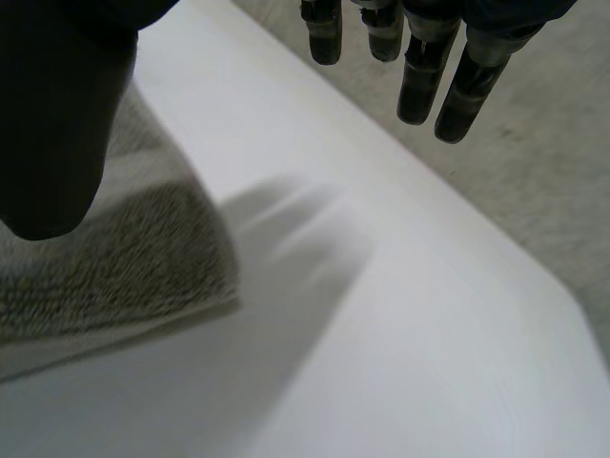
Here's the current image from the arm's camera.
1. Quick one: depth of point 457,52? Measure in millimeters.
520 mm
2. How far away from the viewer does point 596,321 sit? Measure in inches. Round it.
22 in
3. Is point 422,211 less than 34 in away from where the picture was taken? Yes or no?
yes
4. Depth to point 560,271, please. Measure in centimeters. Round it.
56 cm
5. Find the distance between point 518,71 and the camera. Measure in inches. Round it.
20 in
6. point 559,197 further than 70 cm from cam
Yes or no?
no
